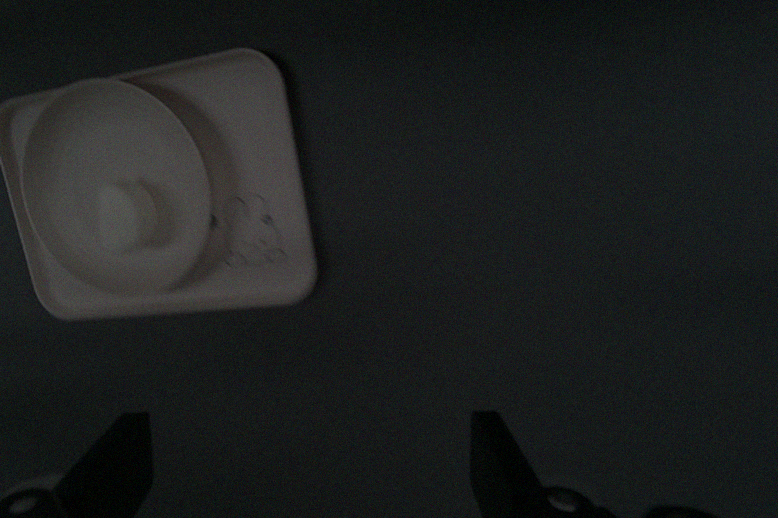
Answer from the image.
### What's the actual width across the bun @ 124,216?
About 50 mm.

